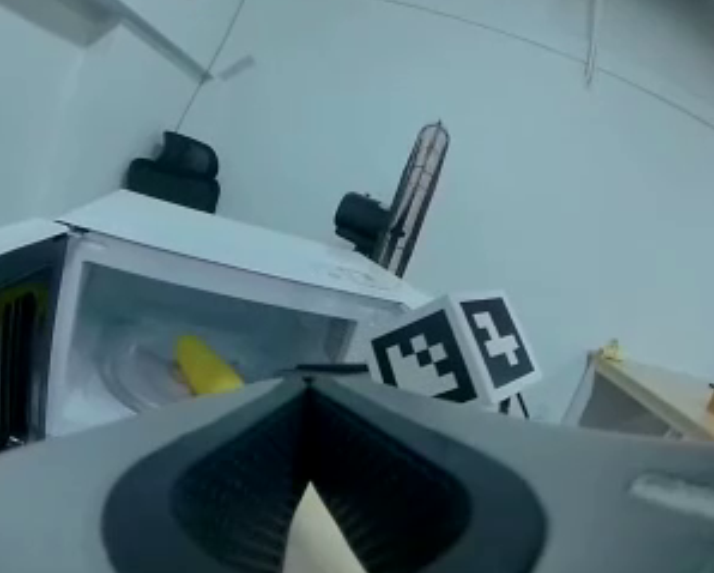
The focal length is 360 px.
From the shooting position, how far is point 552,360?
1786 mm

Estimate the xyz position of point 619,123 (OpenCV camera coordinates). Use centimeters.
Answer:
(136.6, -74.8, 155.0)

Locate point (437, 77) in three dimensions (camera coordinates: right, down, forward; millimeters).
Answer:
(403, -948, 1501)

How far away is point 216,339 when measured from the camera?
0.585 metres

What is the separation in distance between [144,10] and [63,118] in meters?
0.465

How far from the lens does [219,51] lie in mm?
1396

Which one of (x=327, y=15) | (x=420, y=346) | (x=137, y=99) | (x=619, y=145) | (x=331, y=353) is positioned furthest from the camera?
(x=619, y=145)

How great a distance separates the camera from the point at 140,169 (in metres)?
1.166

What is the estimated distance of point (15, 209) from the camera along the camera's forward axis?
2.734ft

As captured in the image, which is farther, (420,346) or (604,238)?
(604,238)

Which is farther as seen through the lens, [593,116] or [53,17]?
[593,116]

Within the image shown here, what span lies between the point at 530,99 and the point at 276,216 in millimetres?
1343

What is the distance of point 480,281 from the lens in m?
1.693

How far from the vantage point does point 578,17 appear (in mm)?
1432

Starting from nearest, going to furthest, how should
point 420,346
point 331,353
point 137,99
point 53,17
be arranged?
point 420,346, point 331,353, point 53,17, point 137,99

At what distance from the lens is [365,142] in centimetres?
156.5

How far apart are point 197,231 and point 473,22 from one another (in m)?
1.759

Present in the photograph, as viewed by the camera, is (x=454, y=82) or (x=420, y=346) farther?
(x=454, y=82)

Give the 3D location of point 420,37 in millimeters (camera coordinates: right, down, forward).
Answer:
(340, -1156, 1459)

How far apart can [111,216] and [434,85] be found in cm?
159.7

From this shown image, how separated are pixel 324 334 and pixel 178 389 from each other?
0.203m

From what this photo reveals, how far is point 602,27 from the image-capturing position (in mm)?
1439

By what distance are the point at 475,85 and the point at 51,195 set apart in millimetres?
1828
